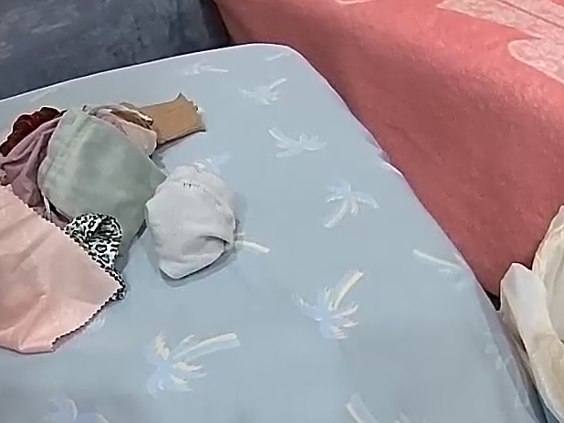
1. Which way does the rolled white sock at 194,223 slide in the picture if it's pulled away from the grey-green cloth pouch at 99,173, right or left?
right
2. After swapping the positions of the grey-green cloth pouch at 99,173 and the rolled white sock at 194,223 in an editor, which side of the rolled white sock at 194,223 is the grey-green cloth pouch at 99,173 on, left or right?
right
